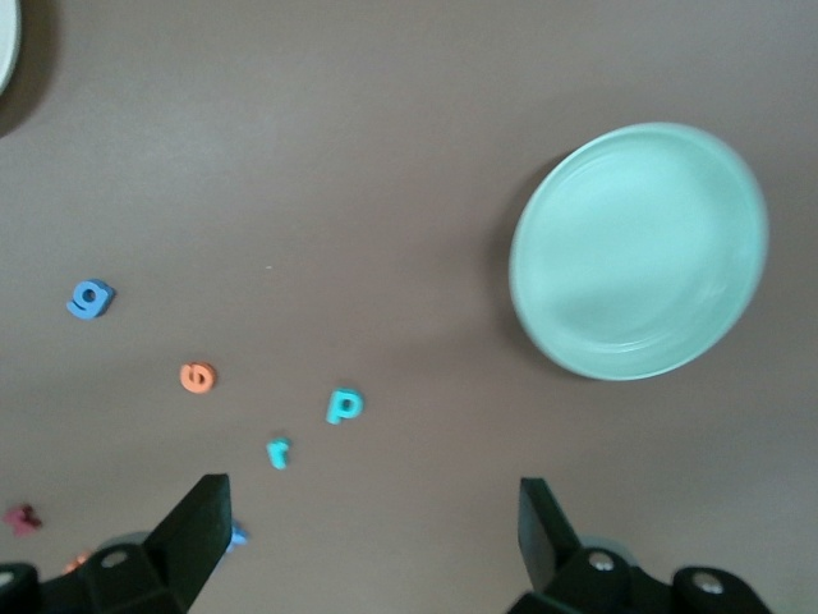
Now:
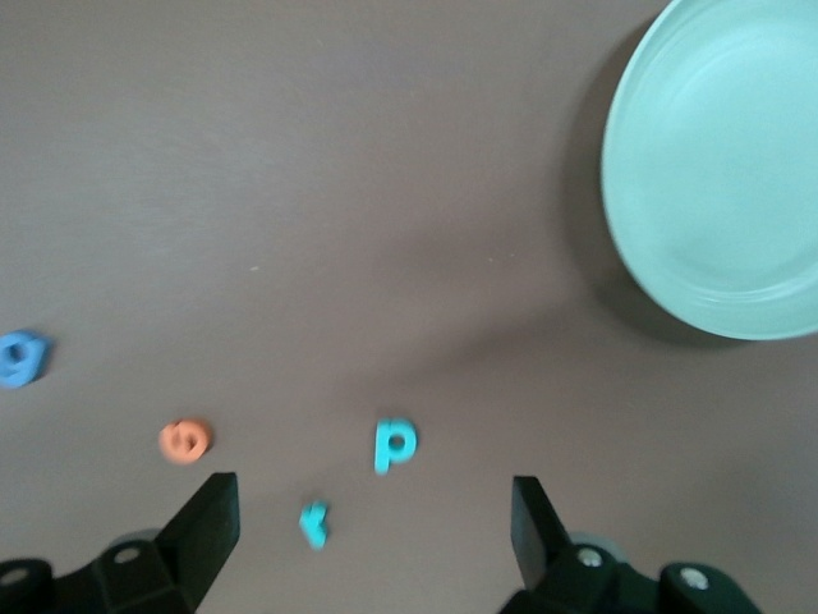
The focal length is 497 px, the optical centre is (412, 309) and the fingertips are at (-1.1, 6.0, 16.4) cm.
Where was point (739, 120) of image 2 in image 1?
[613, 229]
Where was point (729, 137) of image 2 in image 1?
[604, 239]
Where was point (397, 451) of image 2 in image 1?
[346, 411]
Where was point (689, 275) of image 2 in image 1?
[566, 327]
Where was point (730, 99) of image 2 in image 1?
[609, 214]
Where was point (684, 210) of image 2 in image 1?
[568, 283]
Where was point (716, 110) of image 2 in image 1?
[598, 220]
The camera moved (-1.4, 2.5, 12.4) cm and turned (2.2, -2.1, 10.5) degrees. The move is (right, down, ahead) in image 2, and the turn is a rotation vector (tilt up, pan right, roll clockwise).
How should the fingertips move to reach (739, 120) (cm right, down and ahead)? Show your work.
Match in image 1: (613, 229)
Lens distortion: small
With the camera's turn undone = (613, 229) rotated by (-2.2, 2.1, -10.5) degrees = (616, 210)
Disparity in x = 616 - 739 = -123 px
Pixels from centre = 616 - 412 = 204 px
Depth = (focal length · move right - pixels from centre · move ahead) / disparity = (497 · (-1.4) - 204 · 12.4) / (-123) = (-695.8 - 2529.6) / (-123) = -3225.4 / (-123) = 26.2 cm
Right of the camera ≈ 17.5 cm
Down from the camera ≈ -10.1 cm
Offset = (right, down, depth) - fingertips = (17.5, -10.1, 26.2) - (-1.1, 6.0, 16.4) = (18.6, -16.1, 9.8) cm
If I closed now, would that point be between the fingertips? no
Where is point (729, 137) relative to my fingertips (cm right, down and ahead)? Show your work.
Match in image 1: (604, 239)
Lens distortion: small
With the camera's turn undone = (604, 239) rotated by (-2.2, 2.1, -10.5) degrees = (609, 222)
Disparity in x = 609 - 729 = -120 px
Pixels from centre = 609 - 412 = 197 px
Depth = (focal length · move right - pixels from centre · move ahead) / disparity = (497 · (-1.4) - 197 · 12.4) / (-120) = (-695.8 - 2442.8) / (-120) = -3138.6 / (-120) = 26.2 cm
Right of the camera ≈ 17.0 cm
Down from the camera ≈ -9.2 cm
Offset = (right, down, depth) - fingertips = (17.0, -9.2, 26.2) - (-1.1, 6.0, 16.4) = (18.1, -15.2, 9.8) cm
If I closed now, would that point be between the fingertips? no
